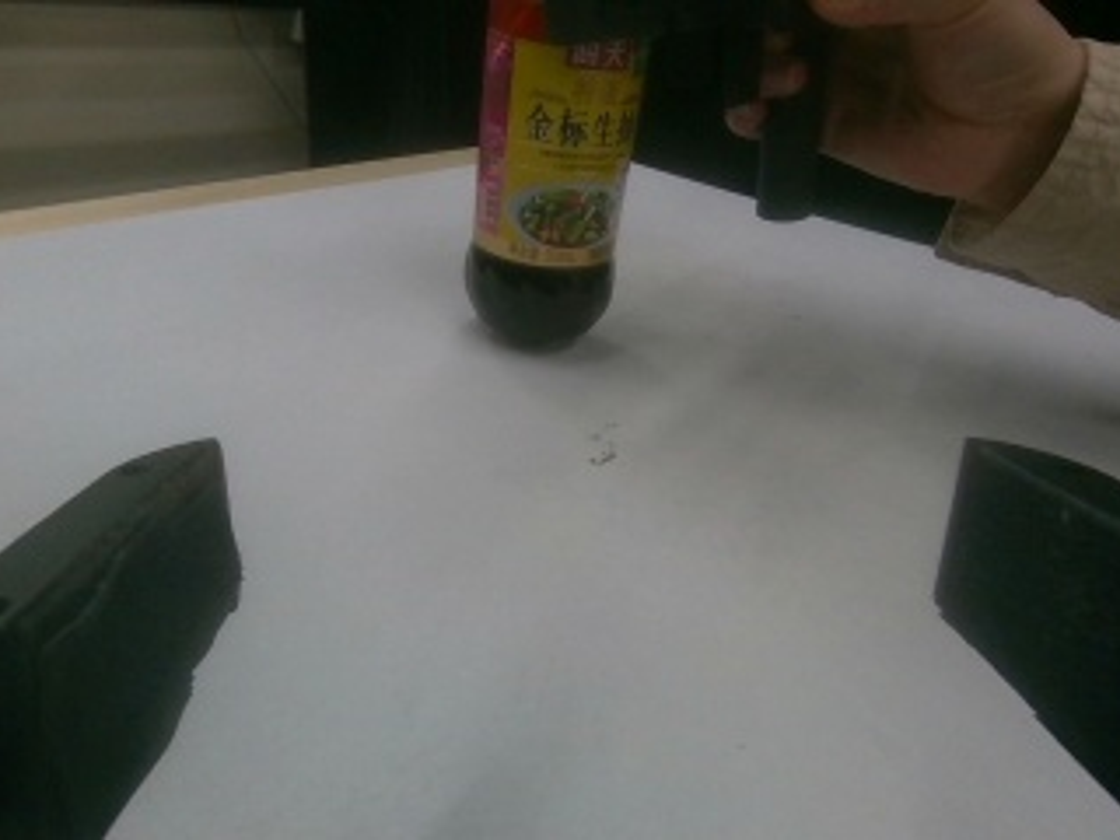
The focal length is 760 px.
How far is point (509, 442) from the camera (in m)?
0.269
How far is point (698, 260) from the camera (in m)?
0.472
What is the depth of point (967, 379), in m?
0.366
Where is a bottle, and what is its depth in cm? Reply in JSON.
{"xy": [561, 89], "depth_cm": 26.6}
